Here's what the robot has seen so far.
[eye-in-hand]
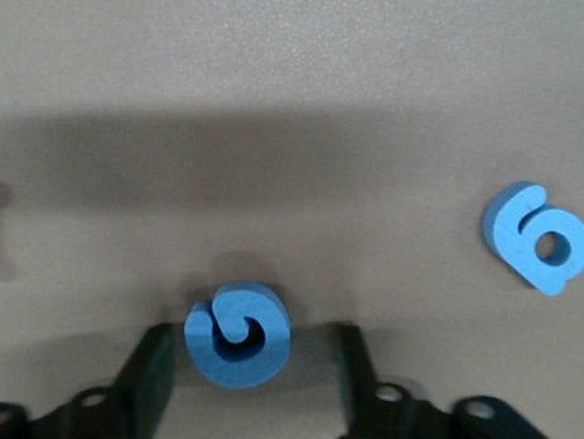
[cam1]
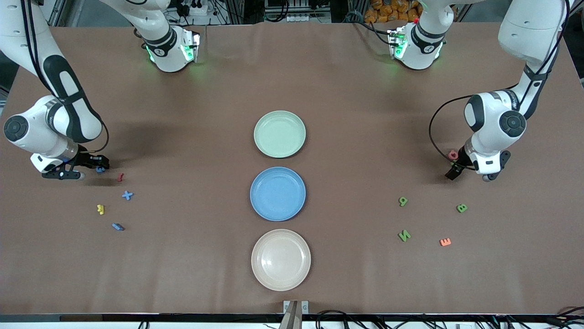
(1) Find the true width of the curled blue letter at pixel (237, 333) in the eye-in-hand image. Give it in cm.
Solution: 3.2 centimetres.
